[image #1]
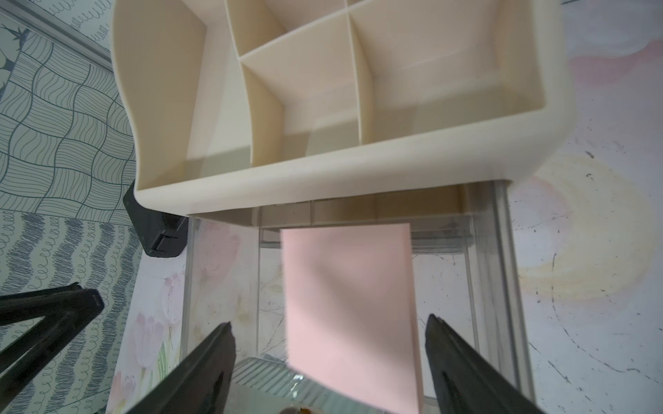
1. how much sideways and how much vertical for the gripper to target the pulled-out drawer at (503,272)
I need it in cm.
right 6.4 cm, up 2.8 cm
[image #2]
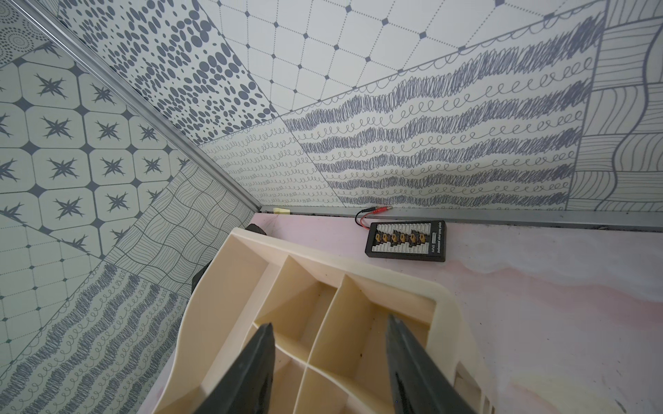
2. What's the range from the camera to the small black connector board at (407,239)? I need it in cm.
42.6 cm
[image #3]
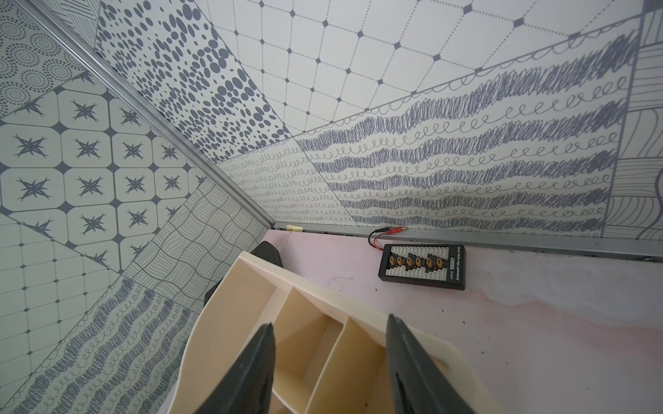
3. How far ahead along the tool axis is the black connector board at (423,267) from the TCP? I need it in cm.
25.1 cm
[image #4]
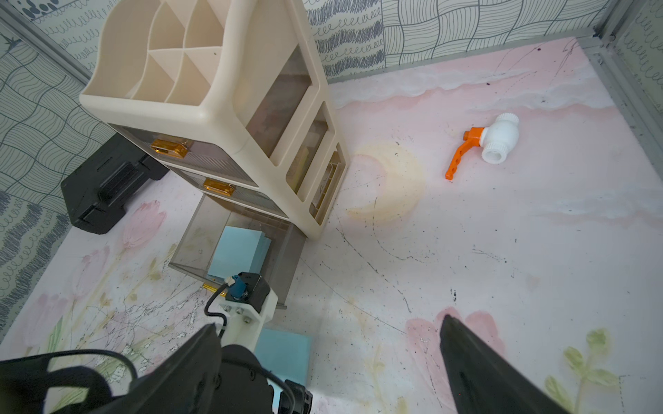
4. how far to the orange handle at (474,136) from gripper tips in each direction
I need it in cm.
right 21.9 cm, up 1.3 cm, forward 29.6 cm
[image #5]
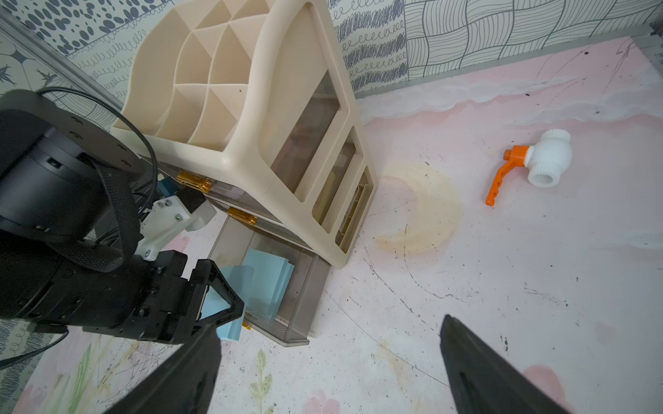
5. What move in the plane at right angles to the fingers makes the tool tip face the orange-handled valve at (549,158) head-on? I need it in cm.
right 27.1 cm, up 0.6 cm
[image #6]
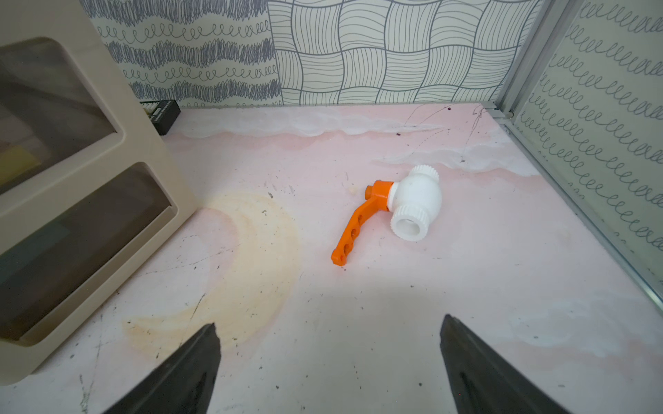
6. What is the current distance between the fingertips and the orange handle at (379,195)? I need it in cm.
14.4 cm
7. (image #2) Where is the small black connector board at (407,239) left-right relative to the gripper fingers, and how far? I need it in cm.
right 14.2 cm
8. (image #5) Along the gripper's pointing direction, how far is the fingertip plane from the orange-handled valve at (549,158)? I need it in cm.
21.9 cm
